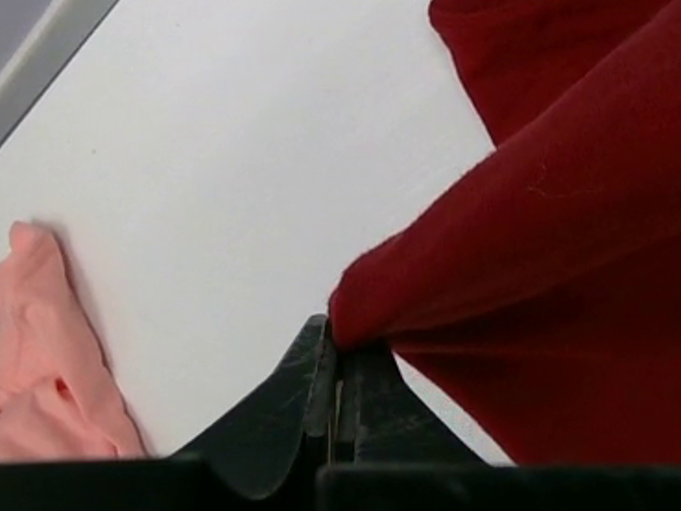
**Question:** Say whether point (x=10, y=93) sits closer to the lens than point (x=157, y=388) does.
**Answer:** No

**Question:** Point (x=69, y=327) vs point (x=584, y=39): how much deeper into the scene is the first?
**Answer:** My estimate is 16.7 centimetres.

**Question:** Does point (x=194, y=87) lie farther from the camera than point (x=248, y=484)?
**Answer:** Yes

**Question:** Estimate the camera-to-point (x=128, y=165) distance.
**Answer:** It's 38.7 centimetres away.

